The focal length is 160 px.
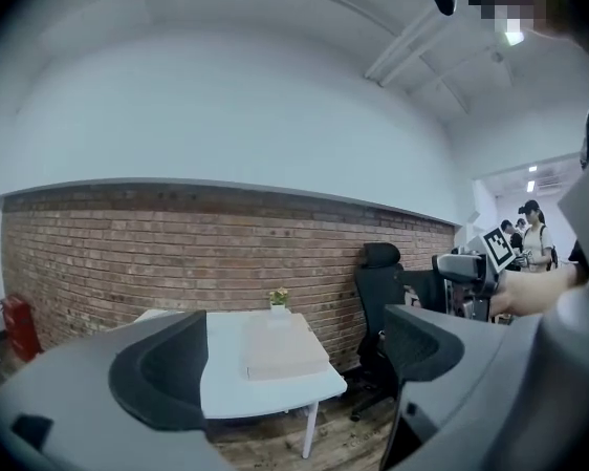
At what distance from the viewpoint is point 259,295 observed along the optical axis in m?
0.865

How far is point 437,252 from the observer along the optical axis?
153.2 cm

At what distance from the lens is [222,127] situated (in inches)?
27.09

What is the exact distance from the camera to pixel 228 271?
0.818 m

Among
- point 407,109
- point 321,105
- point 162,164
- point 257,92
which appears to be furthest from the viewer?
point 407,109

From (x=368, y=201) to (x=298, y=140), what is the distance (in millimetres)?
595

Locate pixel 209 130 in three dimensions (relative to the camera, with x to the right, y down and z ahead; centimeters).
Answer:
(-43.8, -53.4, 66.5)

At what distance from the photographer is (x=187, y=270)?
0.744 meters

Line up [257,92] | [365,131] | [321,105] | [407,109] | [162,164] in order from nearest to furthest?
[162,164]
[257,92]
[321,105]
[365,131]
[407,109]

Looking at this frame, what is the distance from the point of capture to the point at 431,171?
1328mm

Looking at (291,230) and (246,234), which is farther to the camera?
(291,230)

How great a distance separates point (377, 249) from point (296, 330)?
0.765m

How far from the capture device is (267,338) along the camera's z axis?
1.635ft

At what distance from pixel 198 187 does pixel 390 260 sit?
131.8 centimetres

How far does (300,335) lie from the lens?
20.66 inches

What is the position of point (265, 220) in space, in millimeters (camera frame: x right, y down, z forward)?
(-165, -84, 895)

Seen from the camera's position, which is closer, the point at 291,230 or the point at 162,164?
the point at 162,164

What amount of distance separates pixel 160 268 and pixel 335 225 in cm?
107.9

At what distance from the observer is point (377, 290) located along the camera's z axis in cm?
94.6

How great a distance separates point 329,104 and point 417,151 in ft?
3.521

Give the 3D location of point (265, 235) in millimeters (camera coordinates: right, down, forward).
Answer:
(-164, 0, 892)

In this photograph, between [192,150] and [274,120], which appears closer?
[192,150]

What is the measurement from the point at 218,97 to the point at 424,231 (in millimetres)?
2132
